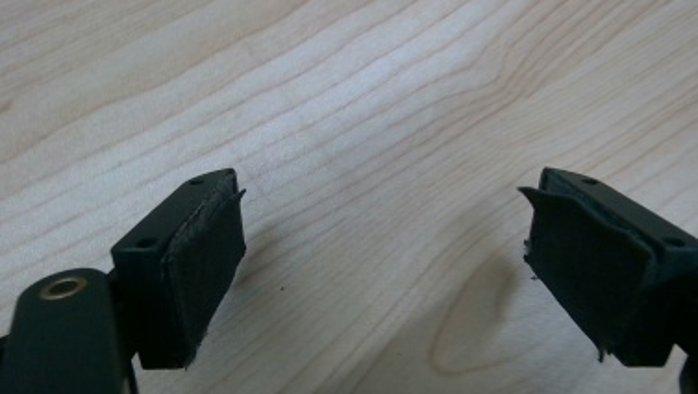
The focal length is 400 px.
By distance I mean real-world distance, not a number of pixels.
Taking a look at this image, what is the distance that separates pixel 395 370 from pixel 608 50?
0.396ft

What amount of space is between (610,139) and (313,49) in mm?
94

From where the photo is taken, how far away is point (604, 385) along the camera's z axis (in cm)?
9.5

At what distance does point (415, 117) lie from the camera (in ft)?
0.390

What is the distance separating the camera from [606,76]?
0.125 m

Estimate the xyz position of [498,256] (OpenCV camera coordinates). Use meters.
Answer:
(0.040, 0.016, 0.105)

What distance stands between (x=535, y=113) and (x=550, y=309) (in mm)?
58

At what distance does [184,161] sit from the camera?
0.370 ft

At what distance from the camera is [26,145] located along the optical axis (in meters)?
0.113

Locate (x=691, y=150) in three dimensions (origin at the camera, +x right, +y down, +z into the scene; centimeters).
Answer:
(10.3, -1.4, 11.7)

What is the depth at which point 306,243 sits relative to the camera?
0.106 meters

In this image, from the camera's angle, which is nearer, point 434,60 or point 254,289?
point 254,289

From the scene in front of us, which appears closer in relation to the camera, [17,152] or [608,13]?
[17,152]

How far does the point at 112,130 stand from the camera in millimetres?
115

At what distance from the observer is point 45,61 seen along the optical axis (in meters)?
0.123

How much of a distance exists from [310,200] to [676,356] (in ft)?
0.328

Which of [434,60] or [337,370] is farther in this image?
[434,60]

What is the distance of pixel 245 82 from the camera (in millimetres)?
122

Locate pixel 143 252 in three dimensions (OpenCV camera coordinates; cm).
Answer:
(-3.2, 0.9, 6.2)

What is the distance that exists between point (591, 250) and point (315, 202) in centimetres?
6.6
